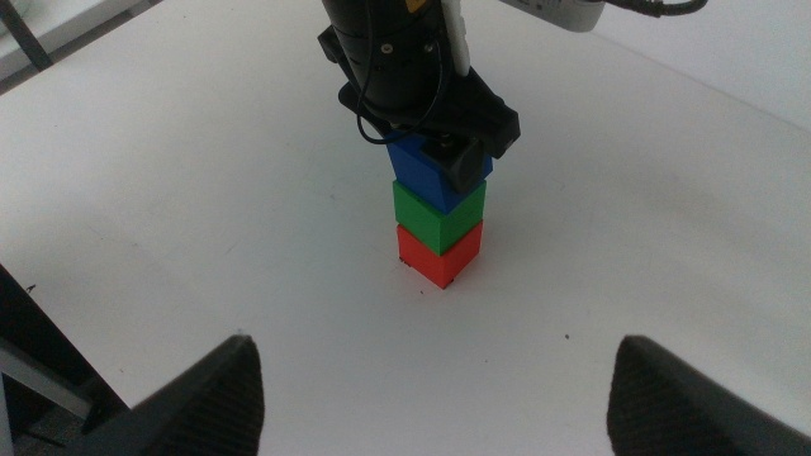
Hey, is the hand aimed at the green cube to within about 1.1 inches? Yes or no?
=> No
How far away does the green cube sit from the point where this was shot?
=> Approx. 15.7 inches
